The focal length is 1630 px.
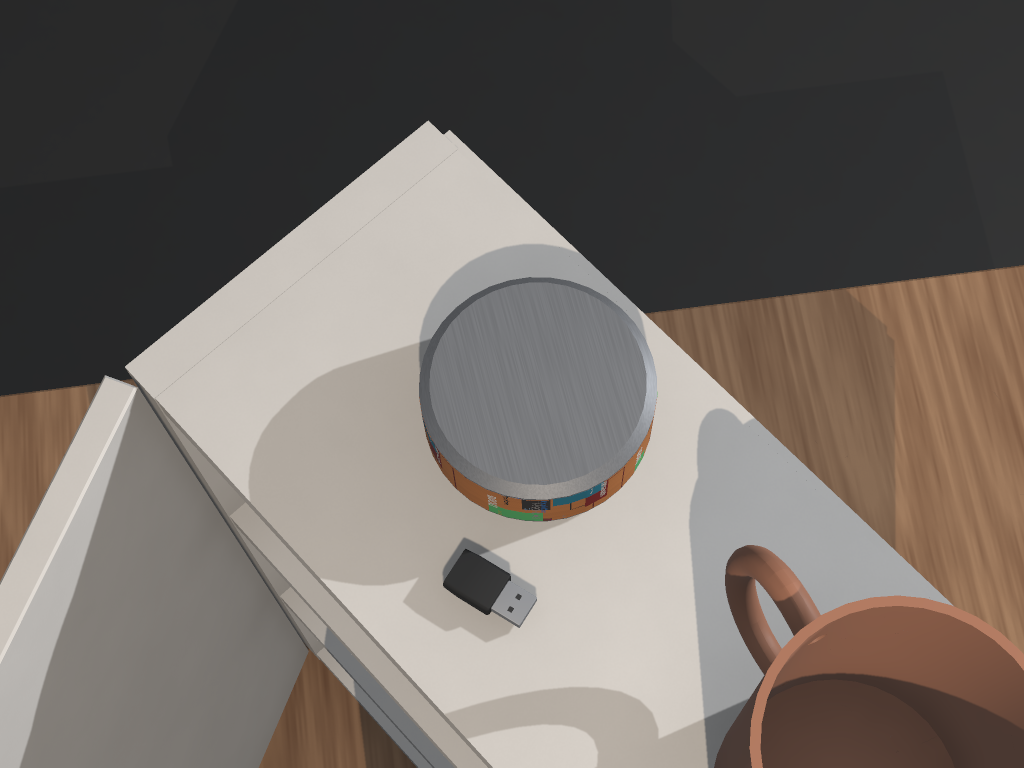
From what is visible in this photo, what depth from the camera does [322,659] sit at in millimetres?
1046

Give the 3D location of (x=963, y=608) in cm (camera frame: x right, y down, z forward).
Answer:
(29.7, 14.8, 106.9)

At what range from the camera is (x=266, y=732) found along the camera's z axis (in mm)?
1024

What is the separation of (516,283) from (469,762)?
23.9cm

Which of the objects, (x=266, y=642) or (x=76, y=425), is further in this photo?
(x=76, y=425)

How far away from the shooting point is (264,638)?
3.074ft

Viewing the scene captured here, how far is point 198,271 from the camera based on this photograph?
2011mm

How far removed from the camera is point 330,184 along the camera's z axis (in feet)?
6.73

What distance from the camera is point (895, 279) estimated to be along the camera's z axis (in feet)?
6.53

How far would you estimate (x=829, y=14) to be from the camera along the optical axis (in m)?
2.13

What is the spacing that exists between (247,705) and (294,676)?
96mm

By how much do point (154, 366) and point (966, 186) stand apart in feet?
5.25

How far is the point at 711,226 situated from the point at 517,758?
1.51 meters

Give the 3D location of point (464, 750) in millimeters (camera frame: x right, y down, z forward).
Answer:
(-21, 162, 717)

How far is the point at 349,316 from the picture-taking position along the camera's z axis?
0.62m

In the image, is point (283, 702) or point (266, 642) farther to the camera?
point (283, 702)
